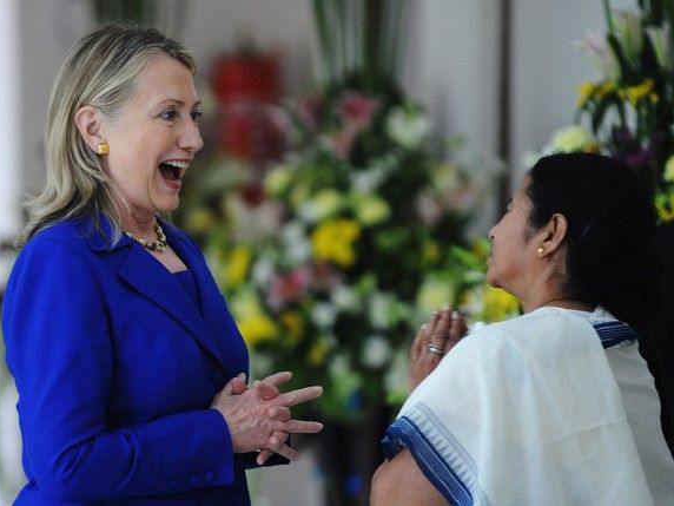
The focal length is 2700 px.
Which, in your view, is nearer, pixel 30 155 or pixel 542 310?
pixel 542 310

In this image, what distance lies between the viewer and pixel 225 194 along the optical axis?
1080 cm

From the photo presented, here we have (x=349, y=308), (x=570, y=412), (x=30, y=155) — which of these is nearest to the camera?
(x=570, y=412)

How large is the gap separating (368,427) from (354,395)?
193 millimetres

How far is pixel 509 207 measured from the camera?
3982mm

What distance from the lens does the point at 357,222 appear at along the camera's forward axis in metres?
8.05

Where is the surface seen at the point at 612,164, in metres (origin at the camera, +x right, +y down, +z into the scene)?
(0.39, -0.13, 3.85)

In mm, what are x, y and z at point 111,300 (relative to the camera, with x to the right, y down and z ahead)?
(-302, 63, 3615)

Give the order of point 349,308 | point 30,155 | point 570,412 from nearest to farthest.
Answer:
point 570,412 → point 349,308 → point 30,155

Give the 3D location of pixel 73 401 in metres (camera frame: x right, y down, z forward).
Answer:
(-0.34, 0.19, 3.45)

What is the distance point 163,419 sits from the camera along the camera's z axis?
3.63 m

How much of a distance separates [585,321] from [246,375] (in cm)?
58

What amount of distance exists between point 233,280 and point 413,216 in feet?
1.93

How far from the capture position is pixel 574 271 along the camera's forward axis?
382cm

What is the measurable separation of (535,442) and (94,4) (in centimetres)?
693

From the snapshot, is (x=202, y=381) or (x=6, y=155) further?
(x=6, y=155)

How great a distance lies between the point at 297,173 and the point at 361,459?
36.4 inches

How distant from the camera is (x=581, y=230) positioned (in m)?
3.78

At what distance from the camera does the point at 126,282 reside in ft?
12.1

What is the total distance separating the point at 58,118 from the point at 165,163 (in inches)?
7.1

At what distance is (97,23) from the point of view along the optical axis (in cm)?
1025

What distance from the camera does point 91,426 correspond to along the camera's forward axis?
11.4 feet

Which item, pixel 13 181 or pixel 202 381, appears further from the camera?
pixel 13 181
